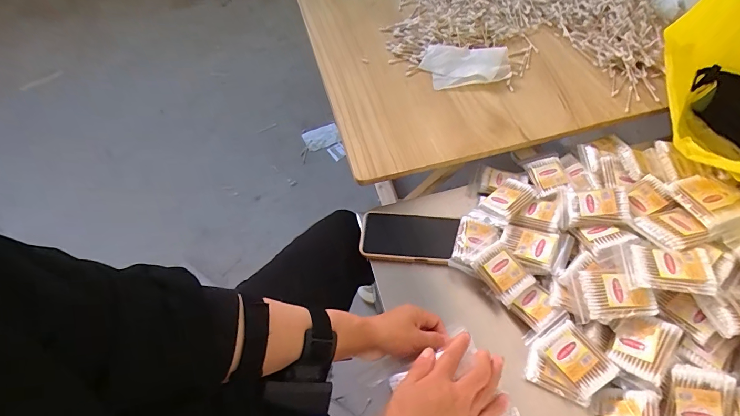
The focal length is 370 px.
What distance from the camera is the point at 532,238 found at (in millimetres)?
516

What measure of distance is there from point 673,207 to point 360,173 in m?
0.43

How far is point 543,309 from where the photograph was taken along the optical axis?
477mm

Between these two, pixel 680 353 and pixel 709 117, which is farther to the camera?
pixel 709 117

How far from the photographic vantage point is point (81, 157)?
130.8 centimetres

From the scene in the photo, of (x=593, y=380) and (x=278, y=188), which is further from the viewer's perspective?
(x=278, y=188)

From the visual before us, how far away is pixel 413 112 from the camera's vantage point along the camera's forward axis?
66.1cm

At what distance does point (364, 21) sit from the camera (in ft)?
2.59

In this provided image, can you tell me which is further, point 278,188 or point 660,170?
point 278,188

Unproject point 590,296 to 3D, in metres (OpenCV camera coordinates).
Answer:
(0.271, 0.109, 0.450)

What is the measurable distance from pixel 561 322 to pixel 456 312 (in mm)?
139

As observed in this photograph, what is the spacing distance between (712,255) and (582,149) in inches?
9.41

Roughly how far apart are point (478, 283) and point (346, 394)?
53.1 cm

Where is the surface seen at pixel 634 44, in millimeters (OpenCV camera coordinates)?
(506, -312, 699)

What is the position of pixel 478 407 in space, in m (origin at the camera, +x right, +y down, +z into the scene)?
(0.108, 0.198, 0.364)

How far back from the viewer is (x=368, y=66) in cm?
73.4

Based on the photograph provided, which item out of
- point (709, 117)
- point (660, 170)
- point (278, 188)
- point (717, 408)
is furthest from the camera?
point (278, 188)

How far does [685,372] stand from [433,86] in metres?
0.55

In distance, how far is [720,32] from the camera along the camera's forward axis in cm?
50.9

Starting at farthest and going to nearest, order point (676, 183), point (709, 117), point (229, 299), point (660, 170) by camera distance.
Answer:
point (709, 117) → point (660, 170) → point (676, 183) → point (229, 299)

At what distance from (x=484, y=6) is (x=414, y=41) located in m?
0.17

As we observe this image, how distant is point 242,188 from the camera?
121.1cm

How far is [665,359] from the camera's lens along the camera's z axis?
0.41m
